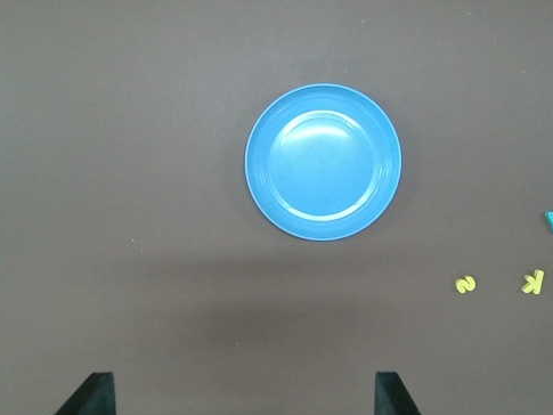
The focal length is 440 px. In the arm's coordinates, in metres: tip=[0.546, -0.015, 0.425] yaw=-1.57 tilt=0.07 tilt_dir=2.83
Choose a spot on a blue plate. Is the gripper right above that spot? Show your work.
Blue plate: at (324, 153)
Spot straight below the gripper: (272, 214)
Offset right in the picture: about 0.068 m
Offset up in the picture: about 0.076 m
Picture right, in the arm's axes = (cos(yaw), sin(yaw)) = (cos(-1.57), sin(-1.57)) = (0.001, -1.000)
Picture up, in the arm's axes = (-sin(yaw), cos(yaw)) = (1.000, 0.001)
Move = offset right * picture right + offset up * picture up = 0.068 * (0.001, -1.000) + 0.076 * (1.000, 0.001) = (0.076, -0.068) m
Target = tip + move = (0.546, -0.015) + (0.076, -0.068) = (0.622, -0.083) m
Length of the move = sqrt(0.076^2 + (-0.068)^2) = 0.102 m
Lined up (within 0.02 m)? 0.102 >= 0.02, so no
